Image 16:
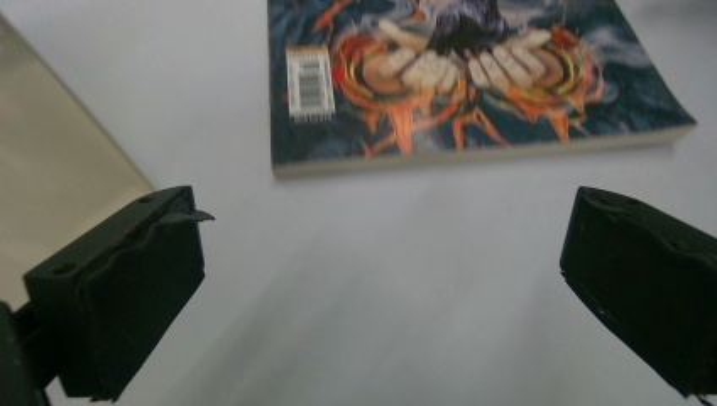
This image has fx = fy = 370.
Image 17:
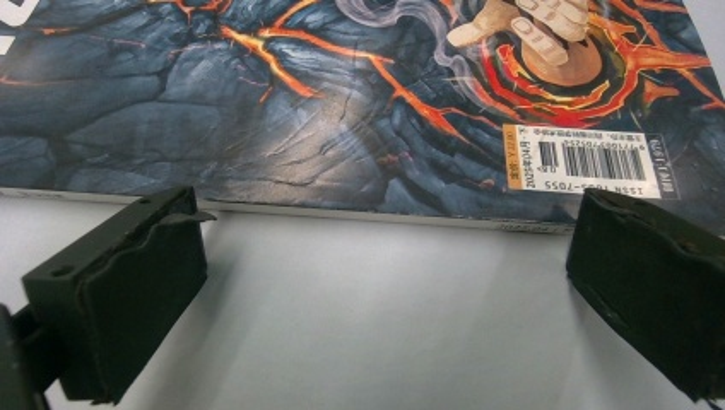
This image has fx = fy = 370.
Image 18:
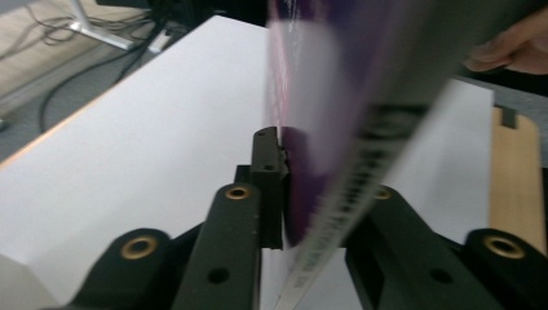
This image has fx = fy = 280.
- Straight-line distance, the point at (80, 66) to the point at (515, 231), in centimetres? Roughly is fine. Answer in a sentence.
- From the point at (80, 66) to the point at (515, 231) it is 195 centimetres.
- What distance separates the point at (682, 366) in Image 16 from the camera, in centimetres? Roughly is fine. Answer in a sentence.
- From where the picture was taken, the point at (682, 366) in Image 16 is about 6 centimetres away.
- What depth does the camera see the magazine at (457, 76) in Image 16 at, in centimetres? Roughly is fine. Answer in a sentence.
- The magazine at (457, 76) in Image 16 is at a depth of 17 centimetres.
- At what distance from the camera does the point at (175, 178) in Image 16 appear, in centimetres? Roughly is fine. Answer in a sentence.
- Seen from the camera, the point at (175, 178) in Image 16 lies at a depth of 15 centimetres.
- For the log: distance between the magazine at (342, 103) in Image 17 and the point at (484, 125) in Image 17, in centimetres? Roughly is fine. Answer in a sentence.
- Measured point to point, the magazine at (342, 103) in Image 17 and the point at (484, 125) in Image 17 are 4 centimetres apart.
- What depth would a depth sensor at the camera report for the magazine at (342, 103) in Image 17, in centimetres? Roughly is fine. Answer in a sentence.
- The estimated depth of the magazine at (342, 103) in Image 17 from the camera is 10 centimetres.
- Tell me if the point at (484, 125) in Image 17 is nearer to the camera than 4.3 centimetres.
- No.
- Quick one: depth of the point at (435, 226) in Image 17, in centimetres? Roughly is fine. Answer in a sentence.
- The point at (435, 226) in Image 17 has a depth from the camera of 10 centimetres.
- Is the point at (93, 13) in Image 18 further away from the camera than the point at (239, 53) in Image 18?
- Yes.
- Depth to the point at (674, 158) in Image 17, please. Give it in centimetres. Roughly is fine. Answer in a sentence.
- The estimated depth of the point at (674, 158) in Image 17 from the camera is 10 centimetres.
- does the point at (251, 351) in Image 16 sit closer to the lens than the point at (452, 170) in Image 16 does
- Yes.
